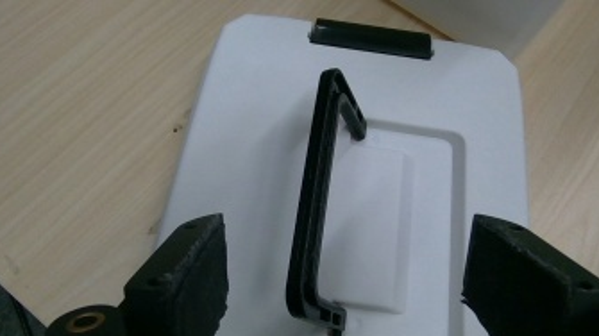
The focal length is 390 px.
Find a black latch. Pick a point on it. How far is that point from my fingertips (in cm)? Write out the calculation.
Where the fingertips would meet: pixel (346, 240), depth ≈ 11.4 cm
Black latch: pixel (372, 40), depth ≈ 21.7 cm
Forward = object depth − fingertip depth = 21.7 − 11.4 = 10.3 cm
Right of the fingertips ≈ 2.4 cm
Down from the fingertips ≈ -10.5 cm
Straight-line distance = √(forward² + right² + down²) = √(10.3² + 2.4² + (-10.5)²) = 14.9 cm
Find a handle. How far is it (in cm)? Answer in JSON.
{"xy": [319, 204], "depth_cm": 14.6}
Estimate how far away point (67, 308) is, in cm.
19.2
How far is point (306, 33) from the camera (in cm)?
21.9
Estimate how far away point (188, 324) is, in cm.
7.6
